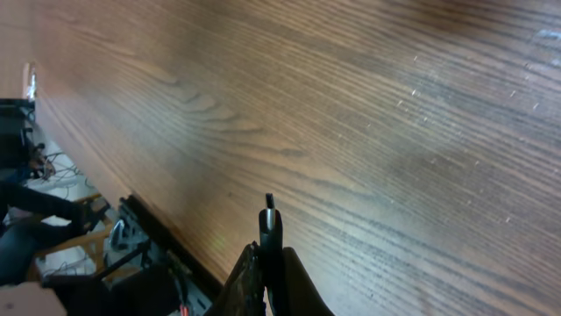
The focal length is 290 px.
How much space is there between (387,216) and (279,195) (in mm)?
100

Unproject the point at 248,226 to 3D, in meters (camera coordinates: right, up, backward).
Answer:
(-0.031, -0.073, -0.302)

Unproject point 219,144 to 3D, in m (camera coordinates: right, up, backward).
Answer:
(-0.063, 0.013, -0.308)

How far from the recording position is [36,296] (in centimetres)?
22.6

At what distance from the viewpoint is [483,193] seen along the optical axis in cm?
17.9

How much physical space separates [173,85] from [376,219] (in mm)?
267

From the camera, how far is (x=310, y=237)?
259 mm

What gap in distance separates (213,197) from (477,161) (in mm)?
253

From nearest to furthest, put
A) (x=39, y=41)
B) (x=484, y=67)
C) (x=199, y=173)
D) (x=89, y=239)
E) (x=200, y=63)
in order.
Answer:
(x=484, y=67) → (x=200, y=63) → (x=199, y=173) → (x=39, y=41) → (x=89, y=239)

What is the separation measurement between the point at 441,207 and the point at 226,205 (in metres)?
0.210

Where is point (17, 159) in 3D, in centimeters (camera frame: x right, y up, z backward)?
(-251.4, -2.4, -271.3)

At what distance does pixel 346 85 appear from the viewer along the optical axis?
219mm

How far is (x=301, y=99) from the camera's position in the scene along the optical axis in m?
0.242

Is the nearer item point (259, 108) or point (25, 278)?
point (259, 108)

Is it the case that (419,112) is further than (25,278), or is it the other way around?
(25,278)

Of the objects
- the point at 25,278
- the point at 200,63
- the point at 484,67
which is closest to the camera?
the point at 484,67

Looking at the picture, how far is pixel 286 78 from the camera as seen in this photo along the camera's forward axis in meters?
0.248

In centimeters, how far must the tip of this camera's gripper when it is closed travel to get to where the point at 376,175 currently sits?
14.4

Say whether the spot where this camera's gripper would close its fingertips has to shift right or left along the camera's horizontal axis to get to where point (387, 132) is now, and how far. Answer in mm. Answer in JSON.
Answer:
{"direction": "right", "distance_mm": 80}

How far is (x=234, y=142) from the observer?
0.295 meters

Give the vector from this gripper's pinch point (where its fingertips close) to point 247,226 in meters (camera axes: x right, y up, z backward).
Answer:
(-0.032, -0.039, -0.207)

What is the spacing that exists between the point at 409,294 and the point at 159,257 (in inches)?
11.53

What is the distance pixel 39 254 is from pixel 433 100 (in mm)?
1775

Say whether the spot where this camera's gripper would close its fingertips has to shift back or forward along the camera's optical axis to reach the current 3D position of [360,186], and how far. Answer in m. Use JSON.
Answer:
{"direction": "forward", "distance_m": 0.130}

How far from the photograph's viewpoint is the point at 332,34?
21.9 centimetres

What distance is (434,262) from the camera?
7.95 inches
